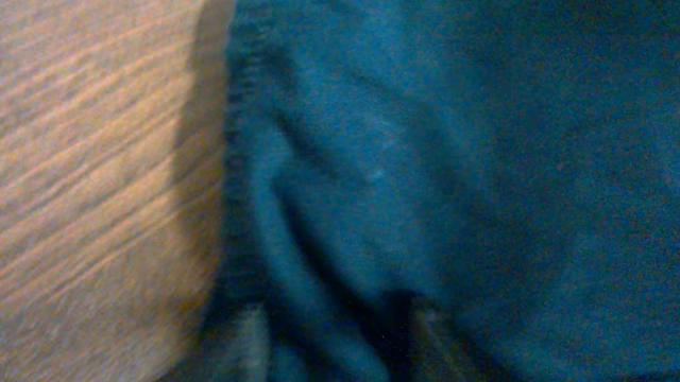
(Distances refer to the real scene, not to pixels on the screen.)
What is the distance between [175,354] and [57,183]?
59mm

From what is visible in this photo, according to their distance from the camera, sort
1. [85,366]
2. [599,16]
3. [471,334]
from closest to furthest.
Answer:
[85,366], [471,334], [599,16]

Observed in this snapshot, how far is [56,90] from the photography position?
0.10 m

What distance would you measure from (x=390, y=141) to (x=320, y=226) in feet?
0.12

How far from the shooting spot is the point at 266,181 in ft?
0.33

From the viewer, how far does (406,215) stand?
0.369ft

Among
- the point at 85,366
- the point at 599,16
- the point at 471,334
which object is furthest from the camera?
the point at 599,16

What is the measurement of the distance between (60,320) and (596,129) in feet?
0.61

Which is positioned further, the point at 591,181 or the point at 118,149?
the point at 591,181

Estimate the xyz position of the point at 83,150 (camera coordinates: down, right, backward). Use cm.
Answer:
(-1.2, -7.4, -9.8)

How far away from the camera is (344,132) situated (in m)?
0.11

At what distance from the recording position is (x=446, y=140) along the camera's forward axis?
0.387ft

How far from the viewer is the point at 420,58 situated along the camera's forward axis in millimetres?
121

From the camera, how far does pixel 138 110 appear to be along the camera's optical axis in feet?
0.34

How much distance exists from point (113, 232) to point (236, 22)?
74 mm

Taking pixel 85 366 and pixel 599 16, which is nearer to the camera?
pixel 85 366

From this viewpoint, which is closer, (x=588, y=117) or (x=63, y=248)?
(x=63, y=248)

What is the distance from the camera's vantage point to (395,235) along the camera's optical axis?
0.361 feet

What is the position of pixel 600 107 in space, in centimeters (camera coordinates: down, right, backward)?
(-3.2, 9.9, -13.0)

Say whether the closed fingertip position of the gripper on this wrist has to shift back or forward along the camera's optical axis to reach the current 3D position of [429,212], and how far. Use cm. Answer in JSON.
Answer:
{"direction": "forward", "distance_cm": 2.0}

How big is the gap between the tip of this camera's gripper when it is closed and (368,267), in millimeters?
17

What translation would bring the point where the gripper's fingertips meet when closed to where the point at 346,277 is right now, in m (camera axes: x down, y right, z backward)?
(-0.008, 0.003, -0.007)

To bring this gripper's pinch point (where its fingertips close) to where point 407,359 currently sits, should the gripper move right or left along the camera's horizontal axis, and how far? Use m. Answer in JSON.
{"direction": "right", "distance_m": 0.021}

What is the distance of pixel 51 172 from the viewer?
9.6 centimetres

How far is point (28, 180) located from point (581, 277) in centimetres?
17.6

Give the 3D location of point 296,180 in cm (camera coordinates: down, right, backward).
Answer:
(-0.3, -1.3, -10.4)

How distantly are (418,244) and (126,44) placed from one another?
110 millimetres
